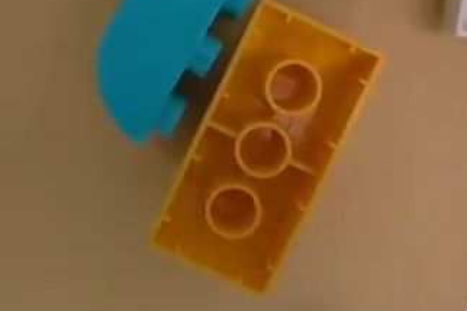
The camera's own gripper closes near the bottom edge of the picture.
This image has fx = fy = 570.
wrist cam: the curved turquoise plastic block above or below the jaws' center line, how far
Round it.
Around 4 centimeters up, I think.
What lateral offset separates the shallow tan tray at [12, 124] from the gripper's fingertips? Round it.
Maybe 5 centimeters left.
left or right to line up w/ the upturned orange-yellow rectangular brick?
Looks like right.
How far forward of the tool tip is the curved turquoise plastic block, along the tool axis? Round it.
Roughly 5 centimeters.
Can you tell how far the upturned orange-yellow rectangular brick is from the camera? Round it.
It's roughly 14 centimeters from the lens.
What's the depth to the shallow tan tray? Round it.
Roughly 16 centimeters from the viewpoint.
